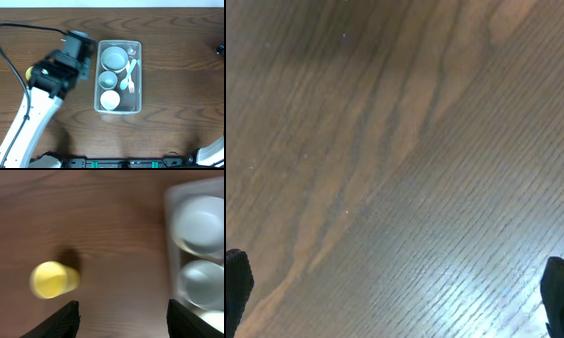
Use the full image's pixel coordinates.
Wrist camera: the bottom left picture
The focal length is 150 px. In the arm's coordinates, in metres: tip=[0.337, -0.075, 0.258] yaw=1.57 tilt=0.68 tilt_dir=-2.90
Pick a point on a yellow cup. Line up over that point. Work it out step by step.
Yellow cup: at (53, 278)
Going straight down, the gripper lands at: (140, 291)
Offset right in the picture ≈ -0.204 m
Offset up in the picture ≈ 0.026 m
Picture right, in the arm's axes = (cos(yaw), sin(yaw)) = (cos(1.57), sin(1.57)) = (0.001, 1.000)
Picture up, in the arm's axes = (-sin(yaw), cos(yaw)) = (-1.000, 0.001)
Move = offset right · picture right + offset up · picture up = -0.204 · (0.001, 1.000) + 0.026 · (-1.000, 0.001) = (-0.026, -0.204) m
Goal = tip + move = (0.337, -0.075) + (-0.026, -0.204) = (0.311, -0.279) m
Length of the move = √((-0.026)² + (-0.204)²) = 0.206 m
Lined up to begin with (within 0.02 m)? 0.206 ≥ 0.02, so no
